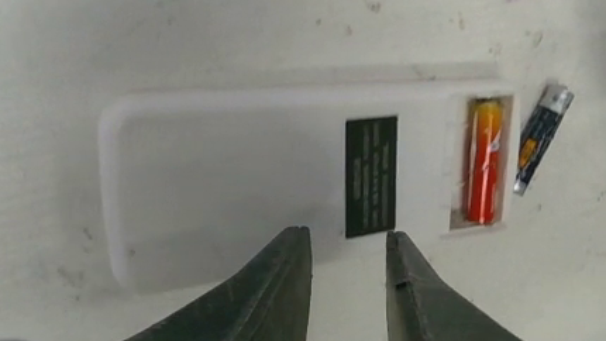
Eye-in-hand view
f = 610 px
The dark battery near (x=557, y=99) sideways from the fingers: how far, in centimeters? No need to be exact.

Should be 7 centimeters right.

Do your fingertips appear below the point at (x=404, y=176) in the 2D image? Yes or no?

Yes.

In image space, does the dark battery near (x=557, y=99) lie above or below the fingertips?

In the shot, the dark battery near (x=557, y=99) is above the fingertips.

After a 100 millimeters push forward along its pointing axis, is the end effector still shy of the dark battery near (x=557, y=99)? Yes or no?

No

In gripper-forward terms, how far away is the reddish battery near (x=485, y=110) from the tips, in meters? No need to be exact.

0.06 meters from the fingertips.

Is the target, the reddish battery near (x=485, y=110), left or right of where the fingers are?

Should be right.

